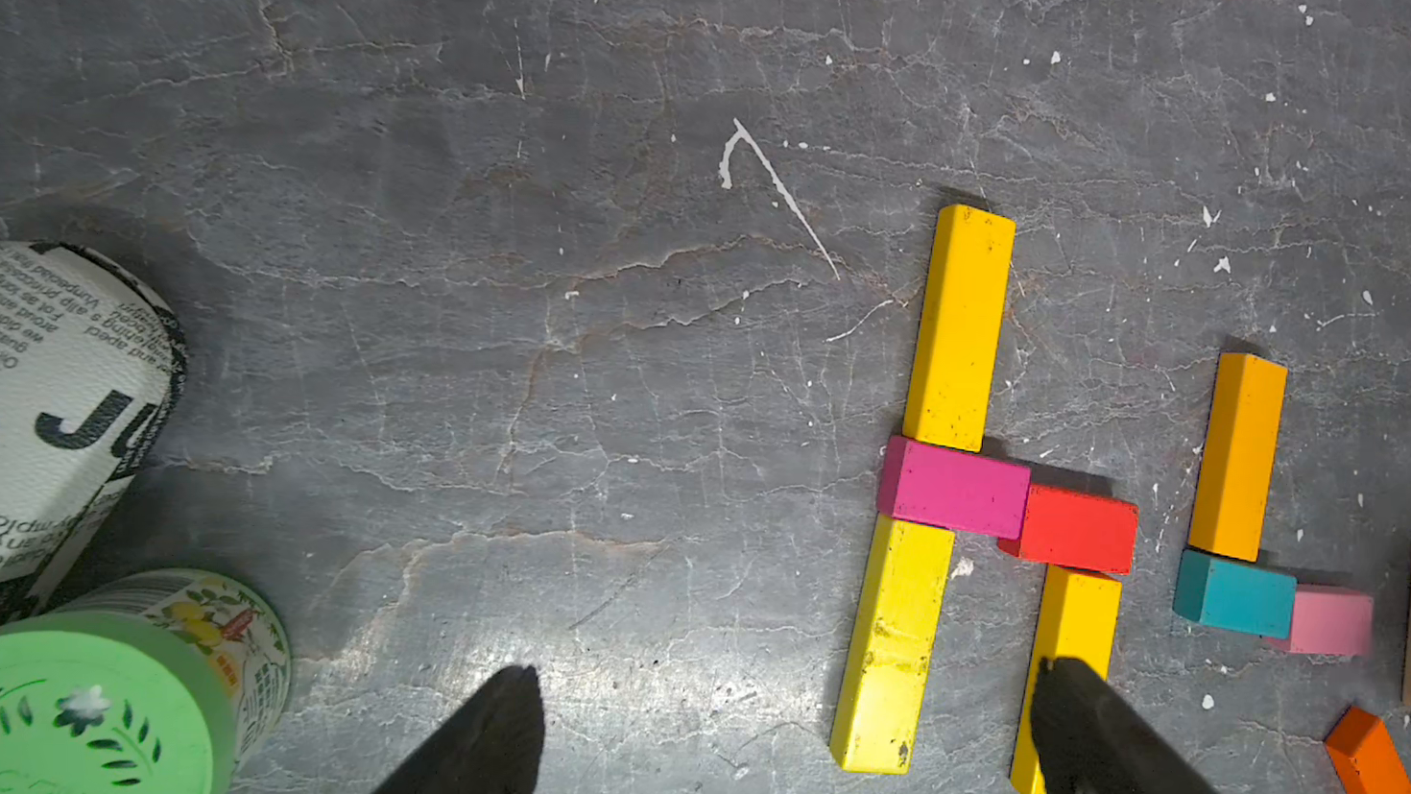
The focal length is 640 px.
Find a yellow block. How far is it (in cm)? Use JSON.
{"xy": [1249, 385], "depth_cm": 30.9}
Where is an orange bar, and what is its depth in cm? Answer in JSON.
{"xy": [1364, 757], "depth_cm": 33.2}
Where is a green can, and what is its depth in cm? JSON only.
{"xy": [59, 745], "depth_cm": 14.3}
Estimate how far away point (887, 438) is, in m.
0.263
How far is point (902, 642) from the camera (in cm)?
24.8
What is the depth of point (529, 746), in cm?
9.3
